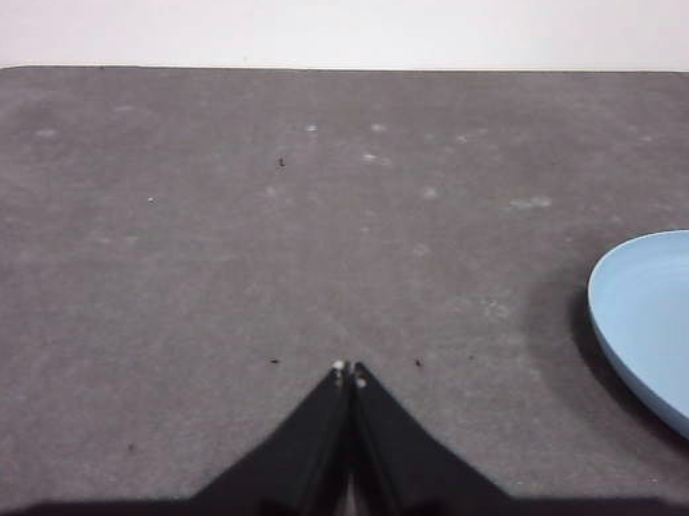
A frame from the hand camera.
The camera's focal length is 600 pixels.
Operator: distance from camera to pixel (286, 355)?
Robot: 31.2 centimeters
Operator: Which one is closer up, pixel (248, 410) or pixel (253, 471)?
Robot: Pixel (253, 471)
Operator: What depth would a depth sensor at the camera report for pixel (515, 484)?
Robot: 25.1 centimeters
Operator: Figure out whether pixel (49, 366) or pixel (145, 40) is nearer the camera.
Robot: Pixel (49, 366)
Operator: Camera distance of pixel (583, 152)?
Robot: 55.0 centimeters
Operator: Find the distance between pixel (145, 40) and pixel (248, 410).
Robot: 57.5 centimeters
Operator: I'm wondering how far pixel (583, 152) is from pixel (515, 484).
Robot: 38.4 centimeters
